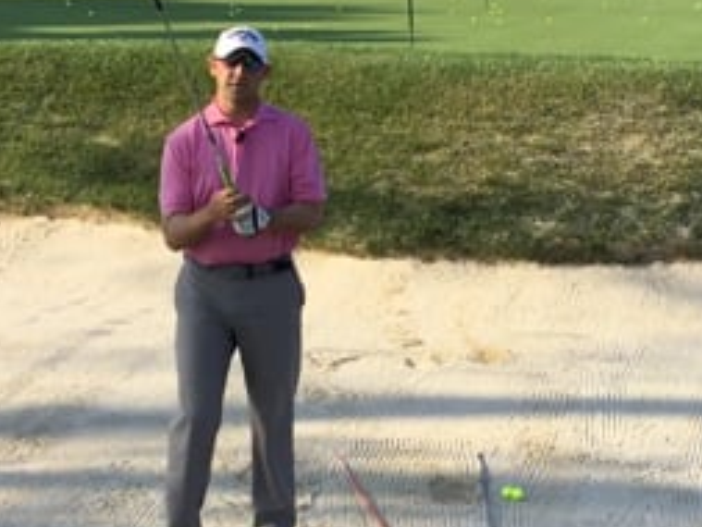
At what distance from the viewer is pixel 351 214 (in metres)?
8.41

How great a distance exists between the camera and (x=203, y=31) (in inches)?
662

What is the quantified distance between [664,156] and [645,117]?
546mm

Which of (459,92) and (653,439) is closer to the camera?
(653,439)

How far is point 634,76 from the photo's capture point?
9761mm

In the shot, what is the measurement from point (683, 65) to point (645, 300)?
339 cm

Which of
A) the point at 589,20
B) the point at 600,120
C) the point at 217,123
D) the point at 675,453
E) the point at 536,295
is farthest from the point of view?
the point at 589,20

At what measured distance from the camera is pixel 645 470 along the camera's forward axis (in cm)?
597

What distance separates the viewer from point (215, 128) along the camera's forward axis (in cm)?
476

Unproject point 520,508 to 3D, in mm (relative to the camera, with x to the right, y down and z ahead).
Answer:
(592, 858, 5675)

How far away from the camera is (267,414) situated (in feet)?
16.7

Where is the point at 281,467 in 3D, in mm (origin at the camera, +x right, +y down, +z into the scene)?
(-217, 641, 5133)

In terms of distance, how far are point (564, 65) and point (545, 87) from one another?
0.61 metres

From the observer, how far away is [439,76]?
9953mm

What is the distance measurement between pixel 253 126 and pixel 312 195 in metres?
0.26

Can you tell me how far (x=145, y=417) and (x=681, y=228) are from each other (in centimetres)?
293

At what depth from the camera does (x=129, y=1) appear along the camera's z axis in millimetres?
24055

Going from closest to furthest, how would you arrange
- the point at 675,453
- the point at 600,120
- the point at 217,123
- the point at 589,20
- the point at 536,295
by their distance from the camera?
the point at 217,123, the point at 675,453, the point at 536,295, the point at 600,120, the point at 589,20

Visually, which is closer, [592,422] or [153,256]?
[592,422]

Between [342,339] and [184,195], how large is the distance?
107 inches

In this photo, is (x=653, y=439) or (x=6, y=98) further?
(x=6, y=98)

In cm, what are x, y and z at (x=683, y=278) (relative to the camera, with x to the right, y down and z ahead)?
(158, 7, 764)

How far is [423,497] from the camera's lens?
581cm
